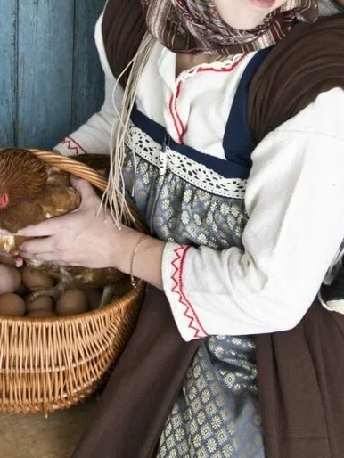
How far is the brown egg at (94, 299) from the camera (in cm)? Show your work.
Endpoints: (92, 288), (92, 310)
Real size ~ 4.4 cm
Apparent size = 310 - 288 = 22 px
Focal length ~ 980 px
Depth = focal length * real size / apparent size = 980 * 4.4 / 22 = 196.0 cm
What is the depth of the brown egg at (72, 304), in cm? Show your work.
Endpoints: (55, 302), (88, 302)
Real size ~ 6.4 cm
Apparent size = 88 - 55 = 33 px
Depth = focal length * real size / apparent size = 980 * 6.4 / 33 = 190.1 cm
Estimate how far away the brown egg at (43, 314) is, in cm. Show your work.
Endpoints: (26, 314), (56, 314)
Real size ~ 5.7 cm
Apparent size = 56 - 26 = 30 px
Depth = focal length * real size / apparent size = 980 * 5.7 / 30 = 186.2 cm
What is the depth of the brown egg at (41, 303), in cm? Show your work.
Endpoints: (26, 303), (53, 303)
Real size ~ 5.3 cm
Apparent size = 53 - 26 = 27 px
Depth = focal length * real size / apparent size = 980 * 5.3 / 27 = 192.4 cm
